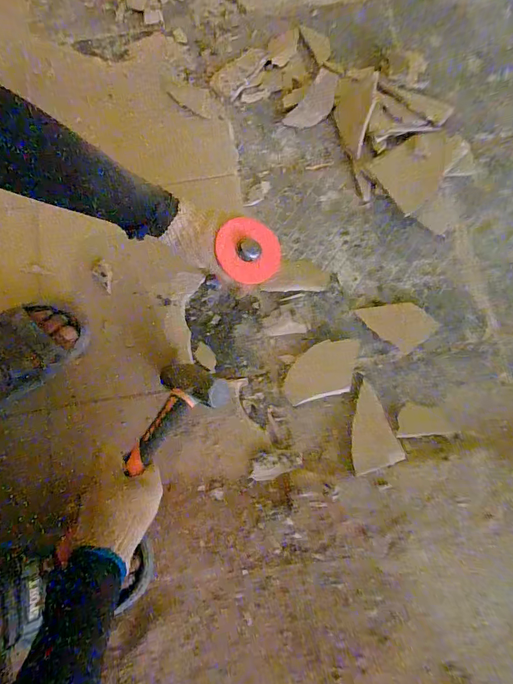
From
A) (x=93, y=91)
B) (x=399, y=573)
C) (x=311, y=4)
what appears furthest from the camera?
(x=311, y=4)

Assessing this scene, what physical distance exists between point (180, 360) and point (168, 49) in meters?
0.532

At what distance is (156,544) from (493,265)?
62.2cm

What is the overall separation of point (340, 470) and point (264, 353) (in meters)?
0.185

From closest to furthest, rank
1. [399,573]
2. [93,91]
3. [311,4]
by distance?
1. [399,573]
2. [93,91]
3. [311,4]

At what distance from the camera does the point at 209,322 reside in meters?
0.556

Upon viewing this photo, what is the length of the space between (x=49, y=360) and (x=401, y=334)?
1.614 ft

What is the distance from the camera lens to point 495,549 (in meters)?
0.512

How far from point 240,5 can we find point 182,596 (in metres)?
0.920

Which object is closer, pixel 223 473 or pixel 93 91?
pixel 223 473

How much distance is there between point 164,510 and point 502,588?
0.425 meters

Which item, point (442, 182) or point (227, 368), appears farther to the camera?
point (442, 182)

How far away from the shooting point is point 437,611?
49.1cm

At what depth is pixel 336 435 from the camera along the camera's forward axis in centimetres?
53.2

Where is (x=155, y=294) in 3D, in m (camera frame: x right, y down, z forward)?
(-0.153, -0.071, 0.549)

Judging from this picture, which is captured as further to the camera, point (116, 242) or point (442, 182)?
point (442, 182)

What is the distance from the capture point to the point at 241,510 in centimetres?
49.7

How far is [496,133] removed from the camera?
0.653m

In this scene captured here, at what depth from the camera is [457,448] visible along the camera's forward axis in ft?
1.768

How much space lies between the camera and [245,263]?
0.419m

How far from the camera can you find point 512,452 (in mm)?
543

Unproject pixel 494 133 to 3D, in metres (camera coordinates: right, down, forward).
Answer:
(0.377, -0.337, 0.650)

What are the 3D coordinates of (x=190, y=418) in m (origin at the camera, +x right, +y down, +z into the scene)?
(-0.094, 0.105, 0.518)
